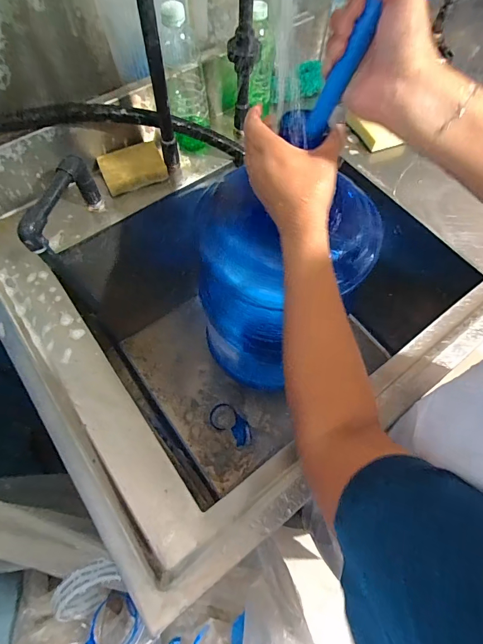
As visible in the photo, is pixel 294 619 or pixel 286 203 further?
pixel 294 619

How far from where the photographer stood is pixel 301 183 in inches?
13.64

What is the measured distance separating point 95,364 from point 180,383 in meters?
0.366

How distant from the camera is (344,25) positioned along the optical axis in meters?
0.298

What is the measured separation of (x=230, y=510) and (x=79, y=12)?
0.756m

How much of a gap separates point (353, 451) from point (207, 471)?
533 millimetres

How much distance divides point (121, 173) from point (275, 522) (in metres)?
0.550

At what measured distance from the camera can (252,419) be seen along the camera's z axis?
2.565 ft

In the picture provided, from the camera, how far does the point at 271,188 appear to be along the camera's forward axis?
1.183ft

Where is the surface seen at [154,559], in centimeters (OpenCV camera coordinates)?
(-9.2, 25.0, 36.9)

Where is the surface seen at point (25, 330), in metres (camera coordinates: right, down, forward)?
(-0.296, 0.012, 0.479)

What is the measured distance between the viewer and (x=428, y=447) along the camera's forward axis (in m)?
0.262

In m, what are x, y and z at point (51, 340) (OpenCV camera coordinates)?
(-0.258, 0.025, 0.475)

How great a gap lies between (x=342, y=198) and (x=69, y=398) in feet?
1.406

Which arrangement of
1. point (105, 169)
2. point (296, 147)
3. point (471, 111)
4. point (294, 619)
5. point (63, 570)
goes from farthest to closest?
point (105, 169) → point (294, 619) → point (63, 570) → point (296, 147) → point (471, 111)

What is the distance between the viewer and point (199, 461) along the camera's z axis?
2.425 feet

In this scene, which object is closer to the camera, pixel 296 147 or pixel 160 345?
pixel 296 147

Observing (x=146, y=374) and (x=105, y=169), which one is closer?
(x=105, y=169)

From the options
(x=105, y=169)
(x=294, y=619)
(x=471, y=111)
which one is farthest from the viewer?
(x=105, y=169)

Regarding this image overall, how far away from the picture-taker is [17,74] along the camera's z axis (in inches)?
22.20

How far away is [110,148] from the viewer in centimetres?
59.6

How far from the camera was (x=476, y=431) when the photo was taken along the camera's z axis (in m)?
0.215

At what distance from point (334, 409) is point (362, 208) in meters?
0.275
